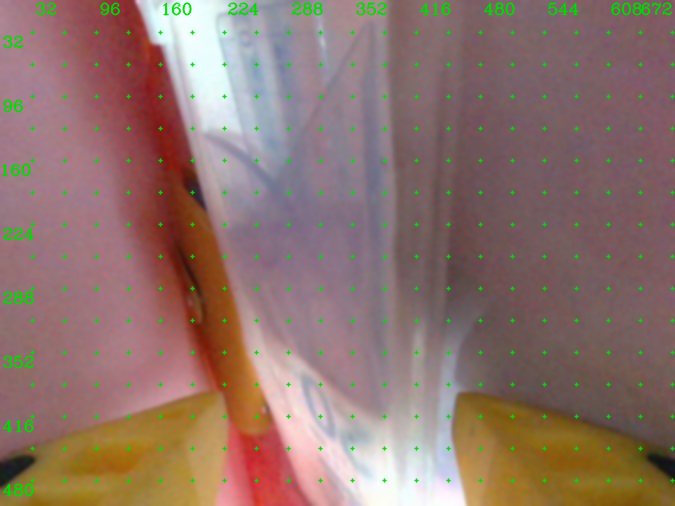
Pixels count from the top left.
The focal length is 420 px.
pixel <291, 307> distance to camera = 113 mm.
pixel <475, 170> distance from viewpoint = 74 mm.
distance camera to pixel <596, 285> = 65 mm.
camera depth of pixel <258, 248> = 113 mm.
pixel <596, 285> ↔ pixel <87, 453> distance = 86 mm.
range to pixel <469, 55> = 67 mm.
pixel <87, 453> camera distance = 67 mm.
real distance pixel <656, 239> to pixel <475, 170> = 29 mm.
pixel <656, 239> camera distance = 57 mm.
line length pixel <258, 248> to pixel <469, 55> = 70 mm.
